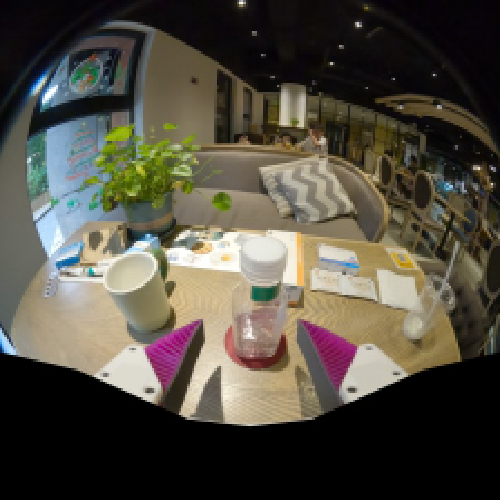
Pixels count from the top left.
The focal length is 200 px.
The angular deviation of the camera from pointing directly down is 54°.
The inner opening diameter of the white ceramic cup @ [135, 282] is 78 millimeters.
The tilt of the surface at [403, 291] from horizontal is 1°.
